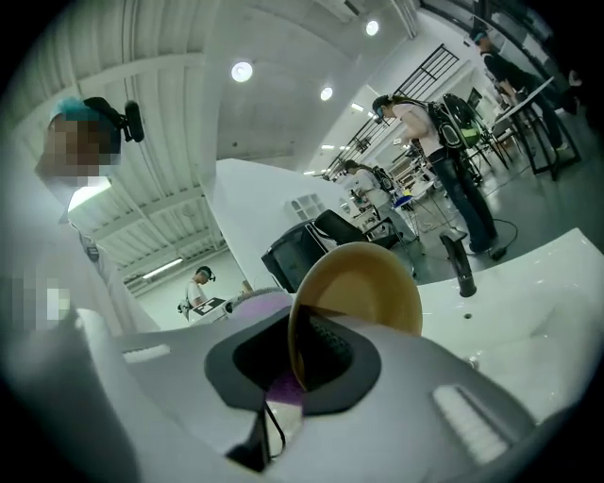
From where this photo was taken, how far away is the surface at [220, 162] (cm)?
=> Looks like 289.3 cm.
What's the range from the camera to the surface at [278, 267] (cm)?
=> About 181.8 cm from the camera.
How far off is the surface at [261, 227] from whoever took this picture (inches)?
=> Approximately 107.1 in.
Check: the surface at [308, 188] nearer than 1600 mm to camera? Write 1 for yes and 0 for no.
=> 0
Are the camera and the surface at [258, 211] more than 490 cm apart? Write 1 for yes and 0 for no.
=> 0
